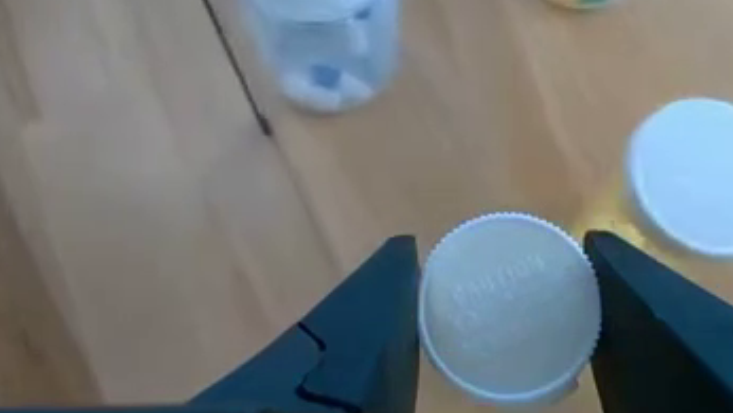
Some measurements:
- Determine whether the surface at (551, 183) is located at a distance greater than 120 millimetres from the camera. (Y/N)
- Y
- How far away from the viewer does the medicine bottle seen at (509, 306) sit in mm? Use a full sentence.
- The depth of the medicine bottle seen at (509, 306) is 94 millimetres.
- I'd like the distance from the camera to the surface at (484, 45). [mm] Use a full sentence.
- The camera's distance to the surface at (484, 45) comes out to 176 millimetres.
